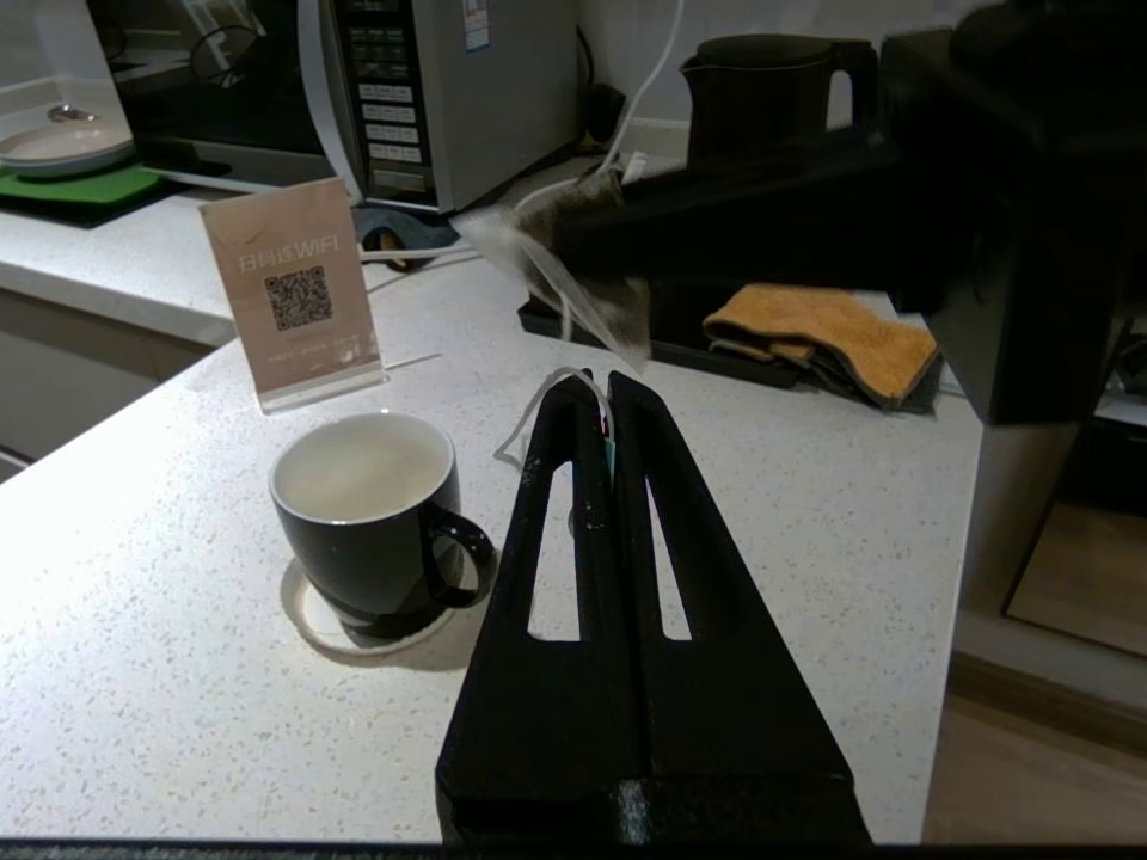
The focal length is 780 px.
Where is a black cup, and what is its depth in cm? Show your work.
Pixel: (366, 475)
Edge pixels: (340, 420), (424, 627)
Apparent size = √((424 - 340)² + (627 - 420)²) = 223 px
Physical size ≈ 11.8 cm
Depth = focal length · physical size / apparent size = 780 · 11.8 / 223 = 41.3 cm
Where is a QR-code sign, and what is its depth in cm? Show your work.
Pixel: (296, 290)
Edge pixels: (271, 305), (327, 291)
Apparent size = √((327 - 271)² + (305 - 291)²) = 58 px
Physical size ≈ 4.2 cm
Depth = focal length · physical size / apparent size = 780 · 4.2 / 58 = 56.5 cm
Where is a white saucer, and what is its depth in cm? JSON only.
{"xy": [307, 607], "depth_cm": 43.1}
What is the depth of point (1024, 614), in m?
1.10
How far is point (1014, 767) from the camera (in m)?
1.08
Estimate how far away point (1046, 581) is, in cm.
140.6
